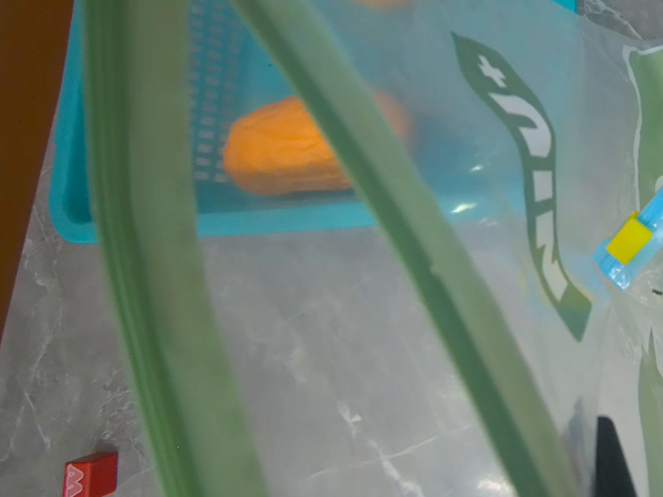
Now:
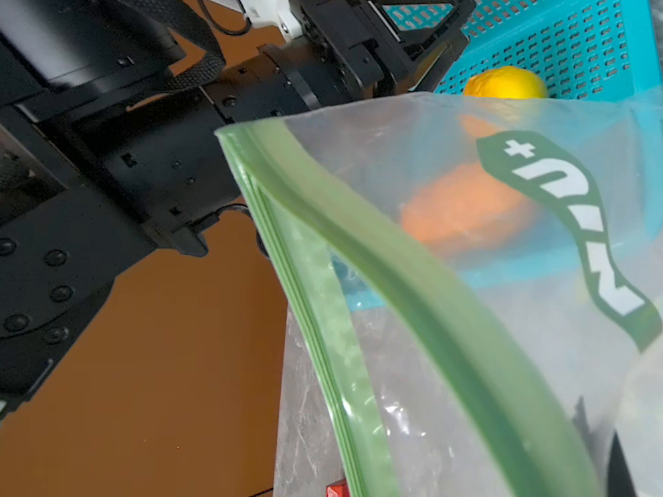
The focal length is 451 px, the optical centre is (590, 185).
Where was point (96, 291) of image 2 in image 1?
moved
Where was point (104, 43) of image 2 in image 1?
moved
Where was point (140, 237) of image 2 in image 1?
moved
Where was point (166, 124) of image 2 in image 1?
moved
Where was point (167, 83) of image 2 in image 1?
moved
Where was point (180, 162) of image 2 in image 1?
out of view
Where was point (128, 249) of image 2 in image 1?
moved
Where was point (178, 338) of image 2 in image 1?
out of view
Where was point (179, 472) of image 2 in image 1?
out of view
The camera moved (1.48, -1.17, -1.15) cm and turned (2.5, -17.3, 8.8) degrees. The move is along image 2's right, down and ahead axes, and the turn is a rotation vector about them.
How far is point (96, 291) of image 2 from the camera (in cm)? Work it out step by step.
In image 1: it moved, so can't triangulate
Estimated depth ≈ 18.0 cm
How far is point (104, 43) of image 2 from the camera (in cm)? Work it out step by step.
In image 1: it moved, so can't triangulate
Estimated depth ≈ 17.9 cm
